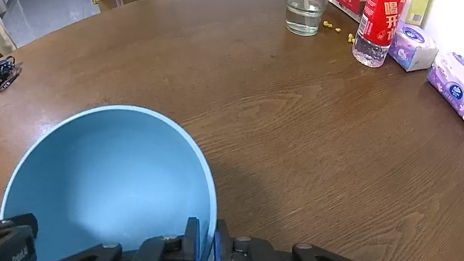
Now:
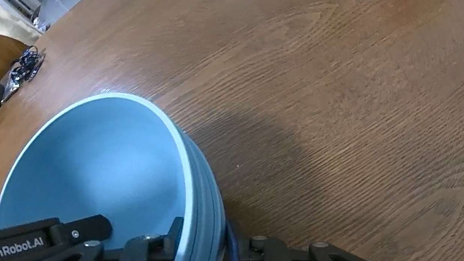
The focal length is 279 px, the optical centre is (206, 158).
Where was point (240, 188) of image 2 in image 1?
hidden
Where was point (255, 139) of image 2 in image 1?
[223, 196]
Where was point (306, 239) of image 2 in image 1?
out of view
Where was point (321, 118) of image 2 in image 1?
[277, 186]
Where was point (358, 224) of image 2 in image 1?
out of view
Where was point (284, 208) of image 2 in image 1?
hidden
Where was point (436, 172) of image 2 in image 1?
[362, 233]
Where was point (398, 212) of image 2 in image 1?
hidden
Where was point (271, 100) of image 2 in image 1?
[239, 166]
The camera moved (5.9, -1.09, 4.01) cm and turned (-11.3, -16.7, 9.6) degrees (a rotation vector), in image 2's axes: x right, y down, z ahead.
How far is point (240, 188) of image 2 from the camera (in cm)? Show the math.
Same point in image 1: hidden, so can't triangulate
Depth by eye: about 21.5 cm
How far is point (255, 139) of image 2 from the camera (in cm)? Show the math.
Same point in image 1: (223, 196)
Lens distortion: small
With the camera's turn undone = (223, 196) rotated by (11.3, 16.7, -9.6) degrees = (310, 131)
Shift in x = 310 - 255 = 55 px
Pixels from centre = 310 - 206 = 104 px
Depth = (focal length * move right - pixels from centre * move ahead) / shift = (279 * 5.9 - 104 * 4.01) / 55 = (1646.1 - 417.04) / 55 = 1229.06 / 55 = 22.3 cm
